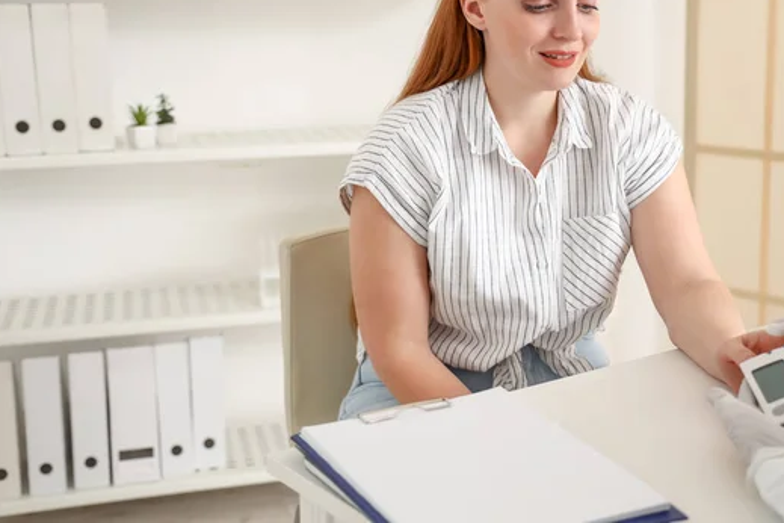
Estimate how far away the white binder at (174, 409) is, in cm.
248.8
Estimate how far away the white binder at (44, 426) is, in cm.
242.0
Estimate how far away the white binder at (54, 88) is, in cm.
229.3
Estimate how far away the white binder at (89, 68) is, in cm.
231.4
